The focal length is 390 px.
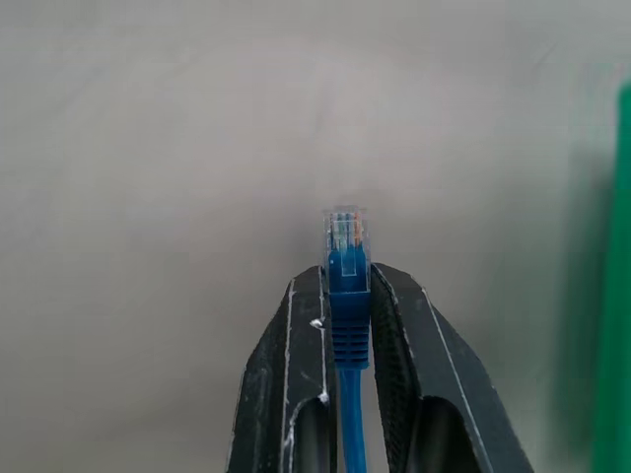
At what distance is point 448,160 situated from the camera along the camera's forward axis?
4.52 inches

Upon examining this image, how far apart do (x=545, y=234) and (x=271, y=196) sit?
0.082 meters

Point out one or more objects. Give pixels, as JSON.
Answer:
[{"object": "blue cable", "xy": [347, 301]}]

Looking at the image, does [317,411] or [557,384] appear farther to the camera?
[557,384]

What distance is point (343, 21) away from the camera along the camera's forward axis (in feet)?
0.386

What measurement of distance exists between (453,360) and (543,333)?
6.4 centimetres

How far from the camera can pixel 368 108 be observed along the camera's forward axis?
116mm

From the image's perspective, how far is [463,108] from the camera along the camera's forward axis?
4.62 inches

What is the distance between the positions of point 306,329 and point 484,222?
0.071m

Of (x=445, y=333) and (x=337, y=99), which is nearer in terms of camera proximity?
(x=445, y=333)

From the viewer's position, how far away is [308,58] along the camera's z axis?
0.380 feet

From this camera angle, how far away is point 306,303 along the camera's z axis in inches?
2.97

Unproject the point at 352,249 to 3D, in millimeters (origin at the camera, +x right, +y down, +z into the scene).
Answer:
(10, 3, 95)

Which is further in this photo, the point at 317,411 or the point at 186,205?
the point at 186,205

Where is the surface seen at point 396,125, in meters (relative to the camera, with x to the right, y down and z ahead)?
(0.026, -0.033, 0.116)

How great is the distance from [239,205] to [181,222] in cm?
1.6

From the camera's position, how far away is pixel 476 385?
0.060m

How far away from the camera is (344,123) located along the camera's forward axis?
115mm
